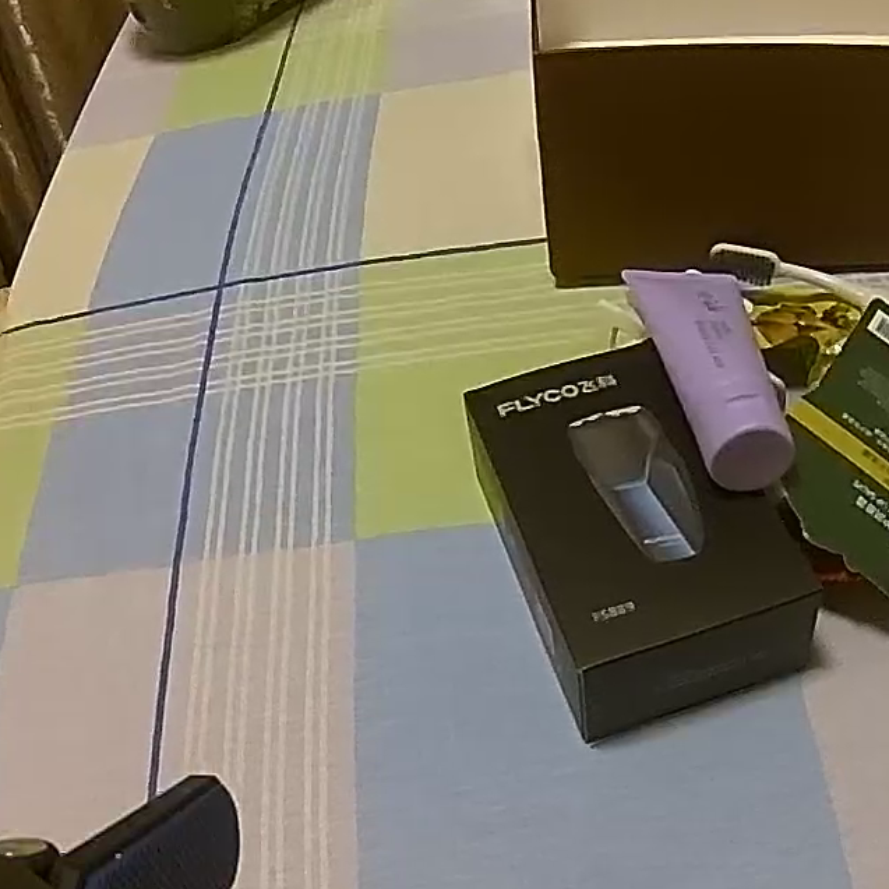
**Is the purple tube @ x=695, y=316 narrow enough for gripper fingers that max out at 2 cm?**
No

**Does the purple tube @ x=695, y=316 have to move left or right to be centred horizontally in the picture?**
Left

